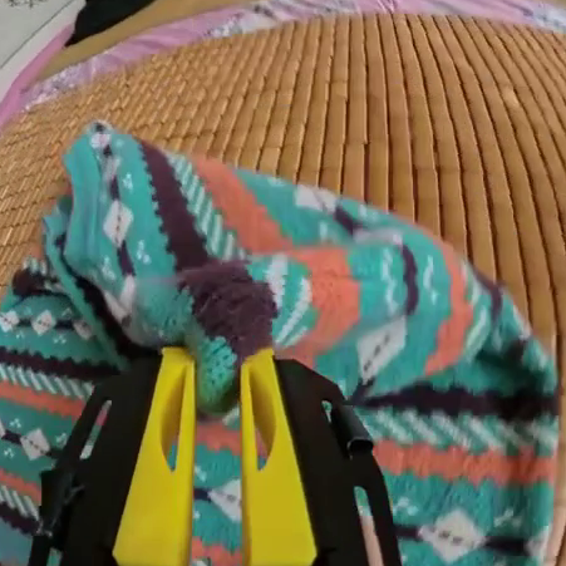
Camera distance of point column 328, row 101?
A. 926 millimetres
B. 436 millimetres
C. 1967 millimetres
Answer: B
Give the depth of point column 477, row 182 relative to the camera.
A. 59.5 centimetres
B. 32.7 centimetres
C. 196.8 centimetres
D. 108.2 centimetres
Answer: B
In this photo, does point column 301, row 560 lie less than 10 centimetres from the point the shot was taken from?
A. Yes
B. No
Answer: A
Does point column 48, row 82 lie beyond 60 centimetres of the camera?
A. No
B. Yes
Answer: B
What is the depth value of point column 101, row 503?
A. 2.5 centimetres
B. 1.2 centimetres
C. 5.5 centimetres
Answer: C
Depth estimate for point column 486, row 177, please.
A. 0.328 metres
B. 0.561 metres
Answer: A
